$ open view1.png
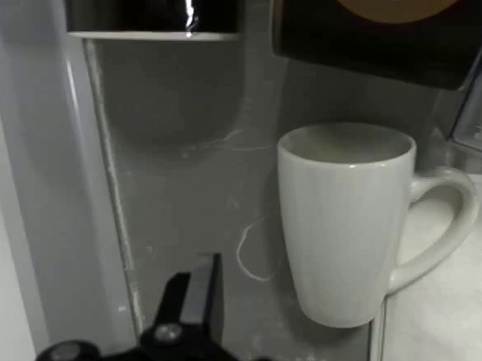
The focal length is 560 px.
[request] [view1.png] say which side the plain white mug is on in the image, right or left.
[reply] Right
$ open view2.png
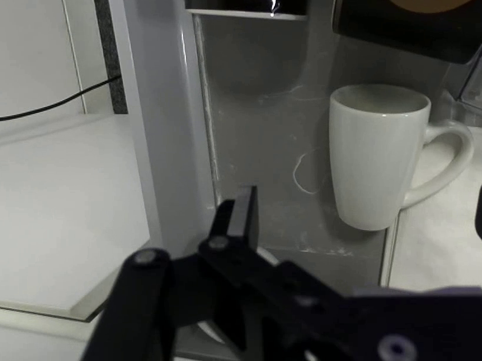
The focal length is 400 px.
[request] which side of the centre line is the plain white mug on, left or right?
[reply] Right
